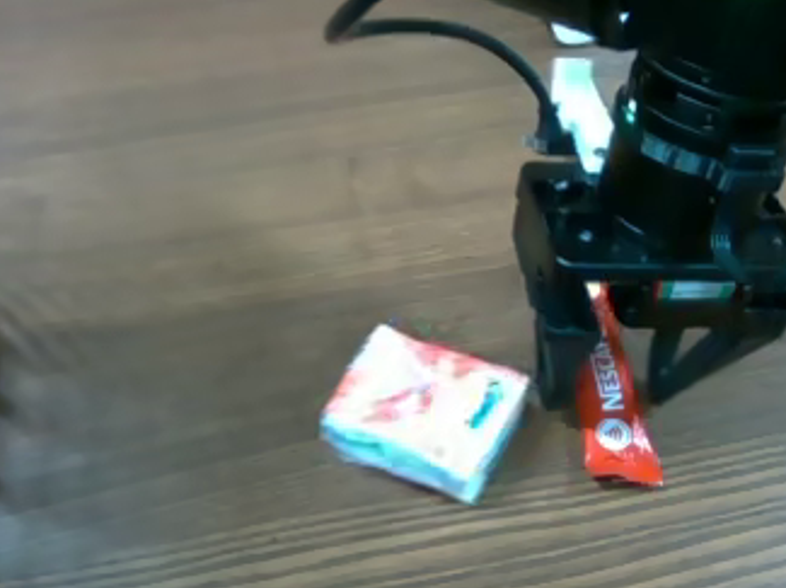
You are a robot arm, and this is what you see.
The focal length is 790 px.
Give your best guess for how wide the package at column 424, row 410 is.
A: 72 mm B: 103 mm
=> A
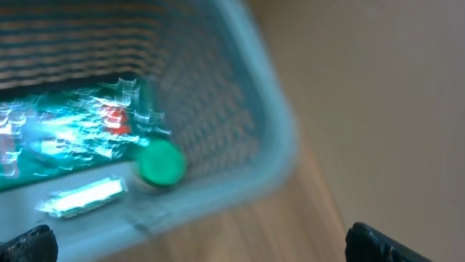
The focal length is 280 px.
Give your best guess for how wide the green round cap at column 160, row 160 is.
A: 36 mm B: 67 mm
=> B
